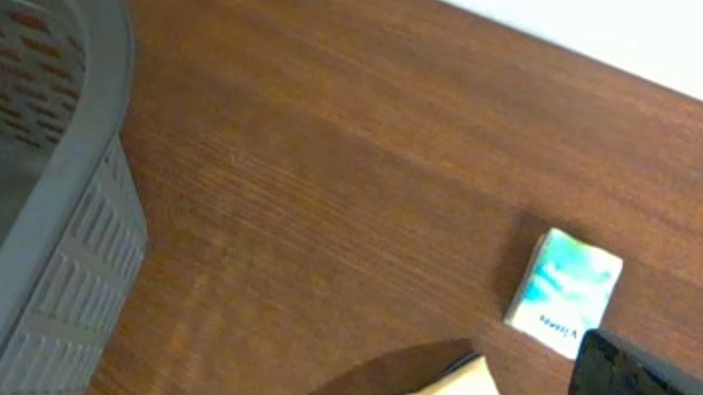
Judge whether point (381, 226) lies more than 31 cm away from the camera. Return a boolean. True
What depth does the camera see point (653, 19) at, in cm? Around 51.1 cm.
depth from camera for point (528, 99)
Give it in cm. Around 56.2 cm.
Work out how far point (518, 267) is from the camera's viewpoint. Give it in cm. Around 51.9 cm.
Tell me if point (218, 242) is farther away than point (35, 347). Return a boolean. True
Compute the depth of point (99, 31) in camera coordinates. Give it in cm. Around 23.1 cm.
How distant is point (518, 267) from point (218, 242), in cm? Around 22.8 cm.
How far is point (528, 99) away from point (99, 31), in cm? Around 40.8 cm.
